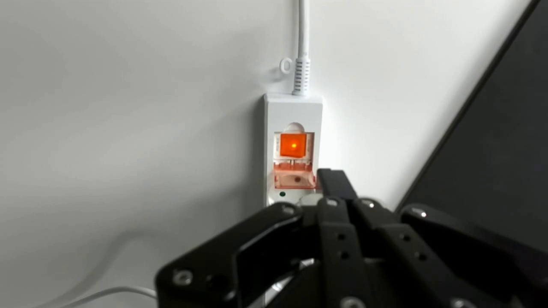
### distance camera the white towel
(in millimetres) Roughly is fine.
white towel not found

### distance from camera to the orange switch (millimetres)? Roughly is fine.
272

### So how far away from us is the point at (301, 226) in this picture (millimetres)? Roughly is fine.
122

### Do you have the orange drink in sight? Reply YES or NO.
NO

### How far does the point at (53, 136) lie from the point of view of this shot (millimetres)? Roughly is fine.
298

